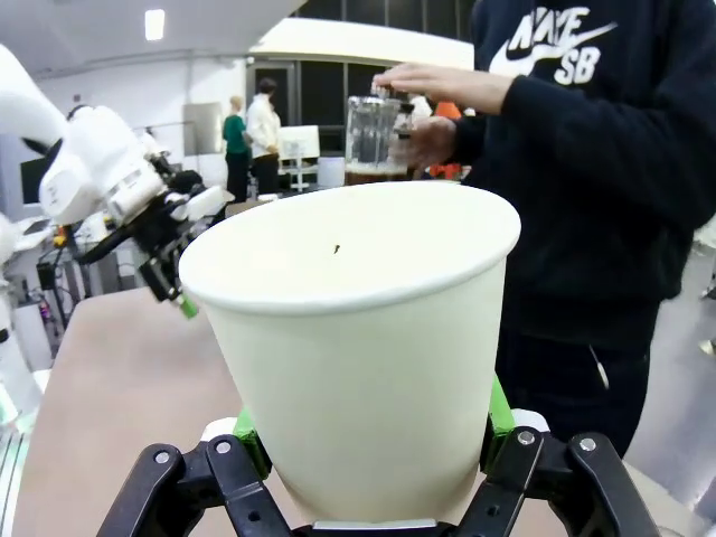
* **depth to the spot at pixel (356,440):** 0.08 meters.
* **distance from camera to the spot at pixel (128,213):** 0.47 meters.
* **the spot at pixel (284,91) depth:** 6.15 meters.
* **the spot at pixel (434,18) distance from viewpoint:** 6.49 meters.
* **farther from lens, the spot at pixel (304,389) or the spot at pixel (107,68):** The spot at pixel (107,68).
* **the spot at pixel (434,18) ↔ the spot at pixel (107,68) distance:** 5.75 meters.
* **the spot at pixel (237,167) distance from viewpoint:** 4.62 meters.
